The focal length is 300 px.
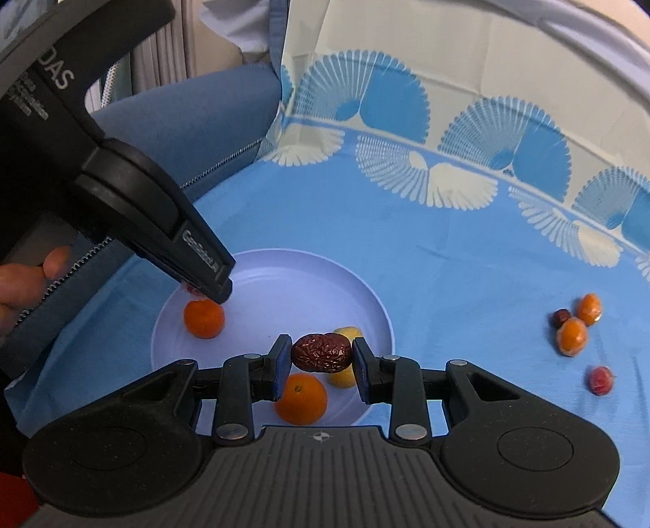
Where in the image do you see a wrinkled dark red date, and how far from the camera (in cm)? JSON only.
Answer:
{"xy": [321, 352], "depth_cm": 13.6}

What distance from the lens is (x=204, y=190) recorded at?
0.418 m

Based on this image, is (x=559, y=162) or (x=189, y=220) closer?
(x=189, y=220)

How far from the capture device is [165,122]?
1.063 feet

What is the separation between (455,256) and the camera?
35.4 cm

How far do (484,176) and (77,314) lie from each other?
64.9 cm

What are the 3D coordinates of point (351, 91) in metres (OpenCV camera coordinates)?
(0.052, -0.340, 0.498)

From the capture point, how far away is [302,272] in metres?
0.303

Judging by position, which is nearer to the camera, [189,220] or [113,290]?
[189,220]

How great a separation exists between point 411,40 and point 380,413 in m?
0.579

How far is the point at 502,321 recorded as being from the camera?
11.08 inches

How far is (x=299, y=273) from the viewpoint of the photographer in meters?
0.302

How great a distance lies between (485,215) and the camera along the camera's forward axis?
0.419 m

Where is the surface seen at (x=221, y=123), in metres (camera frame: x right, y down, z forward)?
(-0.157, -0.228, 0.408)

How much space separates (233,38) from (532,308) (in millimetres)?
769

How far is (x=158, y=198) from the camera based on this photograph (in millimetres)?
83

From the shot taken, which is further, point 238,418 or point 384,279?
point 384,279

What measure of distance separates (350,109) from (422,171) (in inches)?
7.07
